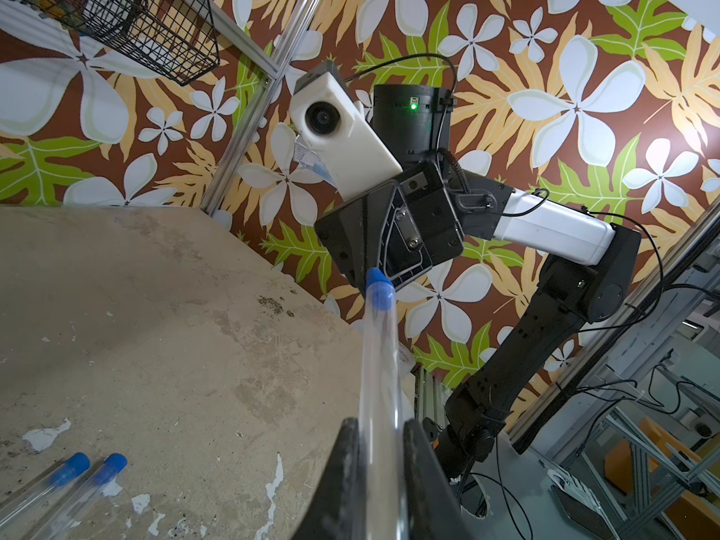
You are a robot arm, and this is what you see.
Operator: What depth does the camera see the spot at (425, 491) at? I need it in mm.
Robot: Around 64 mm.
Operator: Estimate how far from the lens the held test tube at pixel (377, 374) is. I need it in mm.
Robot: 107 mm or so.
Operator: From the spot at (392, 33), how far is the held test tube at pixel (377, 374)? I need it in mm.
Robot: Looks like 827 mm.
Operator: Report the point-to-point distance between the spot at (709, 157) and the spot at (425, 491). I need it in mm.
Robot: Somewhere around 943 mm.
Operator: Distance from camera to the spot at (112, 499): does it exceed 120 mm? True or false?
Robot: true
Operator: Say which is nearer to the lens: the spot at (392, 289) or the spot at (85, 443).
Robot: Pretty sure it's the spot at (392, 289).
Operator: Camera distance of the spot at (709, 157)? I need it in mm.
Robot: It's roughly 592 mm from the lens.
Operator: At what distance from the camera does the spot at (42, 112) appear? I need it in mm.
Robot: It's 463 mm away.
